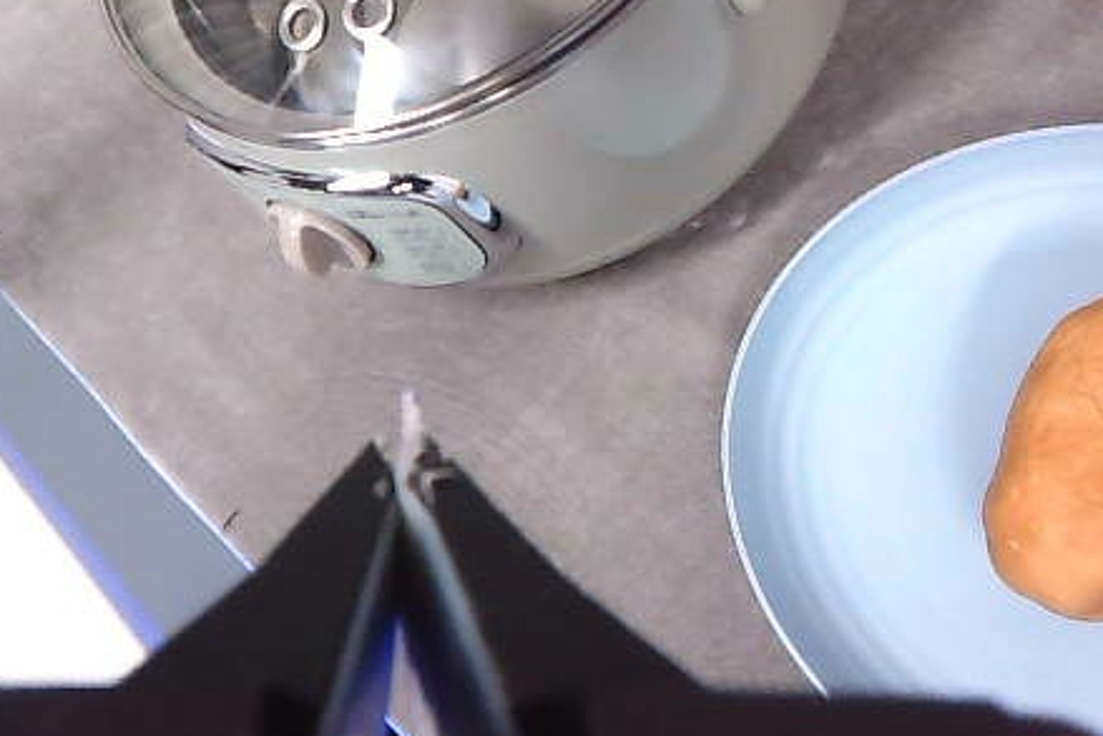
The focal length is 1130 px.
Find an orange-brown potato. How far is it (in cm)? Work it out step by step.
Position in the image: (1084, 513)
Opposite edges: (1085, 307), (1085, 616)
Span in the image = 616 - 307 = 309 px
True span ~ 7.9 cm
Depth = focal length * true span / span in the image = 1130 * 7.9 / 309 = 28.9 cm
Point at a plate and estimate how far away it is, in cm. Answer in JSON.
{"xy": [890, 345], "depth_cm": 36.3}
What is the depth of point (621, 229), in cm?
37.6
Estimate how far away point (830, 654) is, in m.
0.330
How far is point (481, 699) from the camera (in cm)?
8.2
